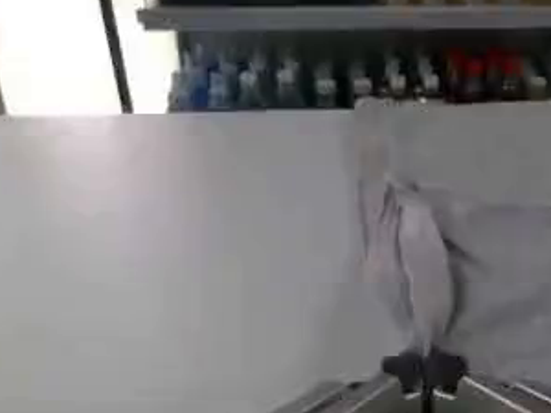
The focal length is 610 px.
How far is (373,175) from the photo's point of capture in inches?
14.21

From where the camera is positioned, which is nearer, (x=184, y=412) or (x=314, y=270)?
(x=184, y=412)

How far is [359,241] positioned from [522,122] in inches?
7.76

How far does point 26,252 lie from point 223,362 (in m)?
0.136

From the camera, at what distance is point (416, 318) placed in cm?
24.0

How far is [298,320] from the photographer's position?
0.255 meters

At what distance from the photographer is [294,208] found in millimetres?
339

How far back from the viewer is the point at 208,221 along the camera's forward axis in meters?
0.333

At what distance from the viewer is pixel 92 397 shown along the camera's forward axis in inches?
9.03

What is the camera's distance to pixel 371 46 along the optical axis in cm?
139.4

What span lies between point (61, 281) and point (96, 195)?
0.278 ft

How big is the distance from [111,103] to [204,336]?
6.181ft

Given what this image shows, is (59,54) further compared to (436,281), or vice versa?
(59,54)

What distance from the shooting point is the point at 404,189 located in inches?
13.36

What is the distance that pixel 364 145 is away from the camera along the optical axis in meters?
0.399

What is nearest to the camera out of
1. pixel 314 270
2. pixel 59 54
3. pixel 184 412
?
pixel 184 412

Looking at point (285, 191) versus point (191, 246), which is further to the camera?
point (285, 191)

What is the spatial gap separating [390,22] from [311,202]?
35.01 inches

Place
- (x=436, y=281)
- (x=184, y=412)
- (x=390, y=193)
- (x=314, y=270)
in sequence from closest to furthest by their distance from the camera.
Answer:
1. (x=184, y=412)
2. (x=436, y=281)
3. (x=314, y=270)
4. (x=390, y=193)

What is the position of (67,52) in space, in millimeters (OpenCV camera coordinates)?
(-611, -463, 1965)

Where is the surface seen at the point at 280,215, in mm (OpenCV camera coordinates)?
(4, 5, 332)

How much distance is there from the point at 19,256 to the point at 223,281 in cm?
10.5

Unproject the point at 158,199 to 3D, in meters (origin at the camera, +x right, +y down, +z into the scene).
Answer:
(-0.064, -0.004, 0.360)
